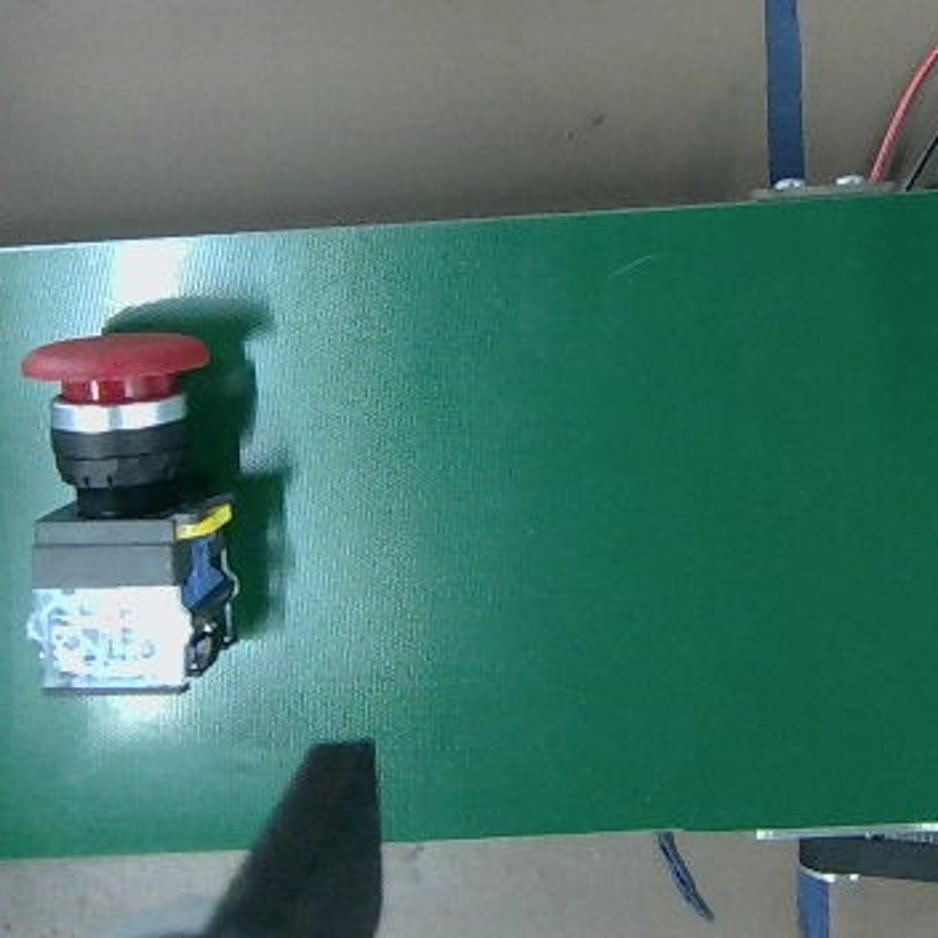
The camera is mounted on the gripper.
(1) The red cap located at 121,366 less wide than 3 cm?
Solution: Yes
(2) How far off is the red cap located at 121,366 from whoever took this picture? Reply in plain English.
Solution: Looks like 28.3 cm.
